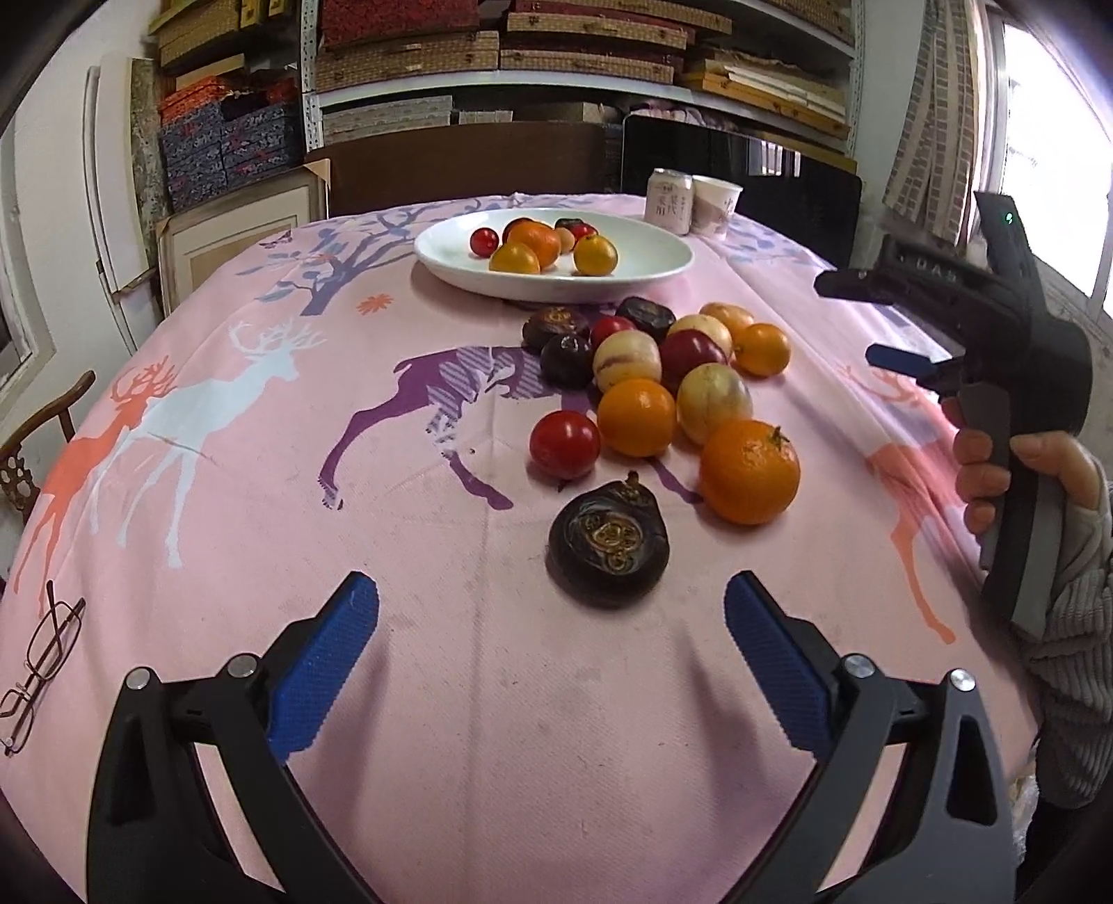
How far off is the paper cup near (716, 206) from the red tomato near (565, 443)?
(a) 1.03 metres
(b) 0.50 metres
Answer: (b)
Okay, the paper cup near (716, 206) versus the dark wrinkled fruit near (609, 539): which one's closer to the camera?
(a) the paper cup
(b) the dark wrinkled fruit
Answer: (b)
From this photo, how wide is the red tomato near (565, 443)?
(a) 0.01 metres
(b) 0.03 metres
(c) 0.06 metres
Answer: (b)
Which one is farther, camera-wise: the drink can near (669, 202) or the white oval plate near (654, 261)?
(a) the white oval plate
(b) the drink can
Answer: (b)
